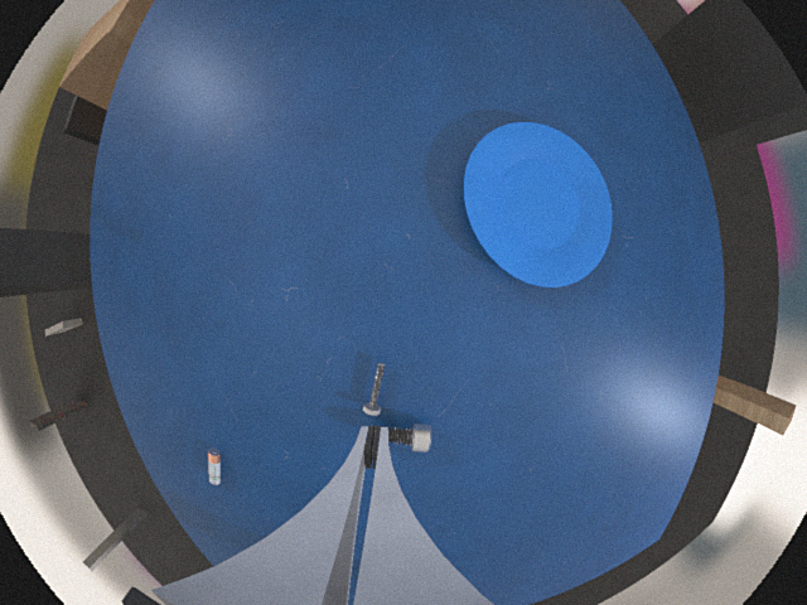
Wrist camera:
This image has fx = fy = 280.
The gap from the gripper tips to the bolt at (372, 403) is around 4 inches.
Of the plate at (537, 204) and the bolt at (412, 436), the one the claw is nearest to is the bolt.
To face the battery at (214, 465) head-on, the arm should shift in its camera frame down.
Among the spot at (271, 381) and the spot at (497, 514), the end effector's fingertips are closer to the spot at (271, 381).
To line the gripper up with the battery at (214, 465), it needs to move 8 inches to the left.
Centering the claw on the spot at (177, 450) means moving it 11 inches to the left and 6 inches down.
